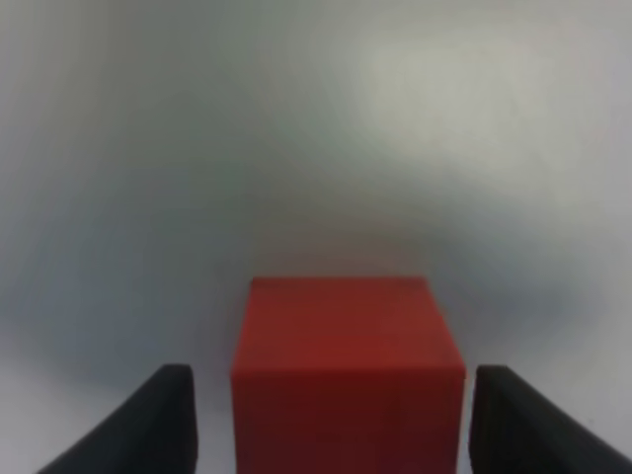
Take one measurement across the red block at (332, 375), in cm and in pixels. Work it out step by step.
Physical span ≈ 4.0 cm
Edges: (232, 375), (465, 375)
Span in pixels = 465 - 232 = 233 px
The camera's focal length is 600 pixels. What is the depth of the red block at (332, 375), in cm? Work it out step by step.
Distance = focal length * physical span / span in pixels = 600 * 4.0 / 233 = 10.3 cm
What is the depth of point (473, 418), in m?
0.120
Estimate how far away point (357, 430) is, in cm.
10.7
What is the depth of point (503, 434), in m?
0.105
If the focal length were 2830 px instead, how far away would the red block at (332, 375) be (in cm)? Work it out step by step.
Distance = focal length * physical span / span in pixels = 2830 * 4.0 / 233 = 48.6 cm
